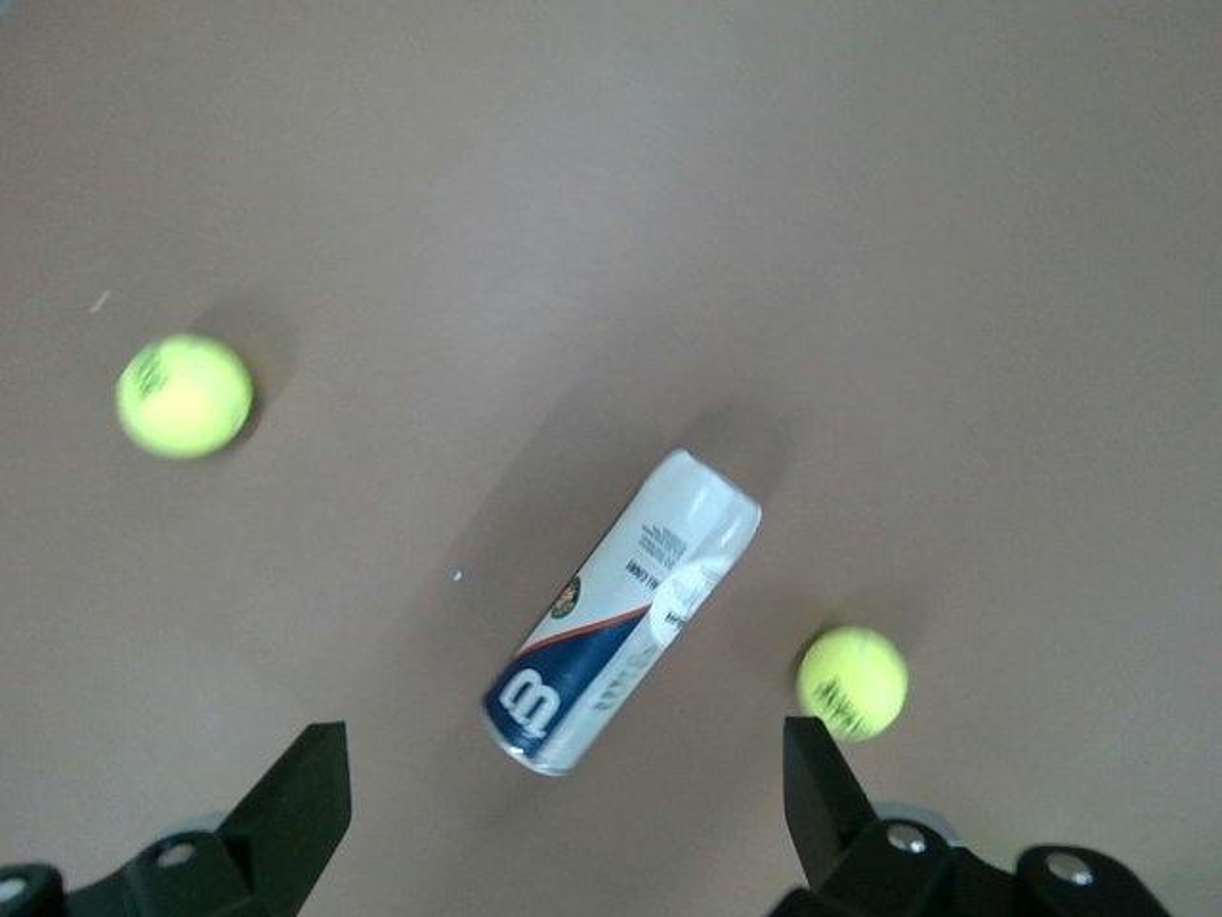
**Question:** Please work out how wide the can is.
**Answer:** 72mm.

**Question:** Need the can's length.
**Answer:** 213mm.

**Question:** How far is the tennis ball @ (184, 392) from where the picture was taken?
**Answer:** 418mm.

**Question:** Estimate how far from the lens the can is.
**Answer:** 439mm.

